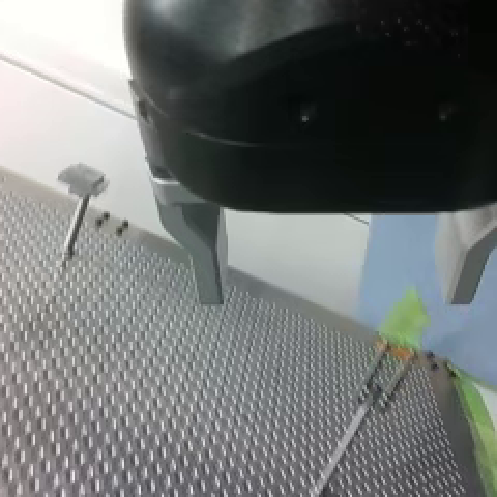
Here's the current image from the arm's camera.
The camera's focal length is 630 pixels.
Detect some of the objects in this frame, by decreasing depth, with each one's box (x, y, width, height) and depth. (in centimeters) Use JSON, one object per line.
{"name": "green tape", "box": [379, 288, 52, 62], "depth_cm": 99.2}
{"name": "metal sliding latch", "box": [58, 164, 50, 99], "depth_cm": 69.3}

